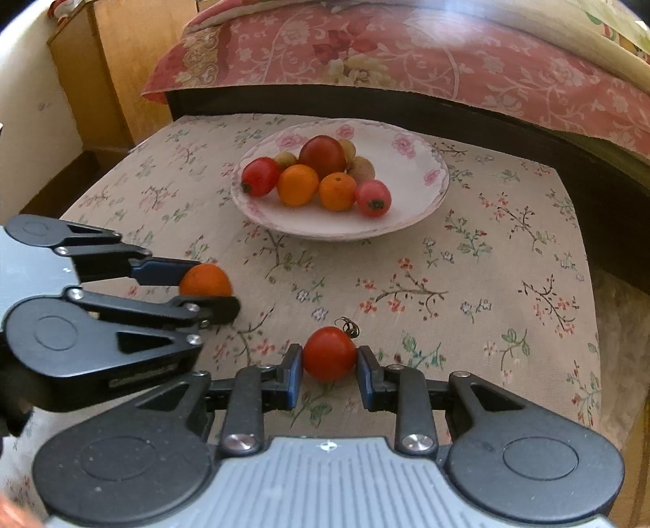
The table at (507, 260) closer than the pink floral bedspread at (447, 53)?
Yes.
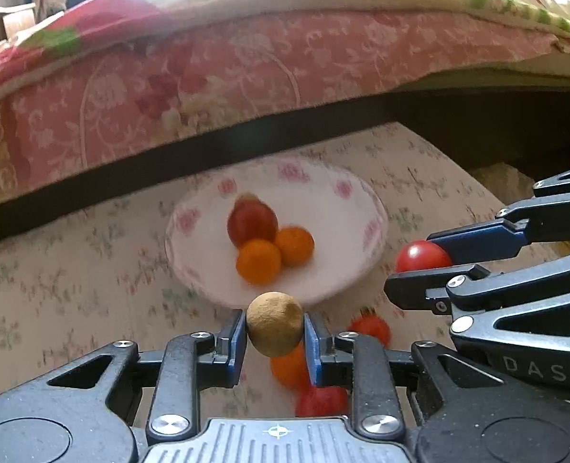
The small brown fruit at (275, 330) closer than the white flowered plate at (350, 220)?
Yes.
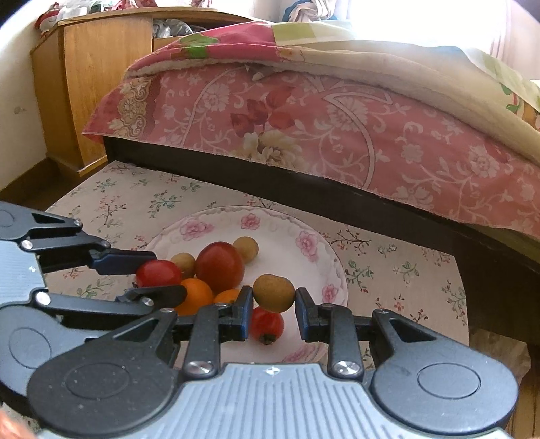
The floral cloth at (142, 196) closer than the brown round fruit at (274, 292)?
No.
